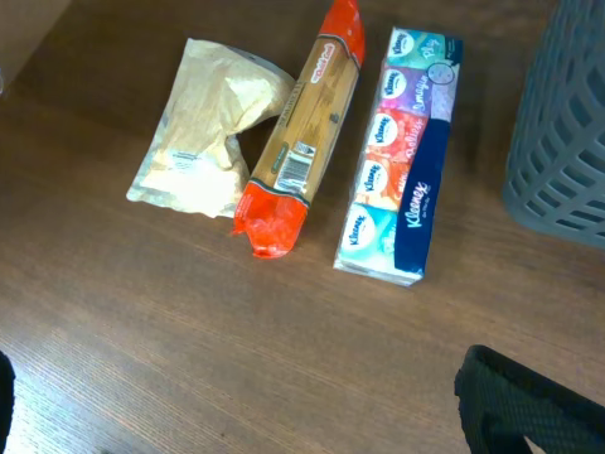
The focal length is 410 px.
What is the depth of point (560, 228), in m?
0.357
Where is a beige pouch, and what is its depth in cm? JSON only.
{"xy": [232, 88], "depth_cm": 44.8}
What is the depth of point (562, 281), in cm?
37.6
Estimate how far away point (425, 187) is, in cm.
36.8
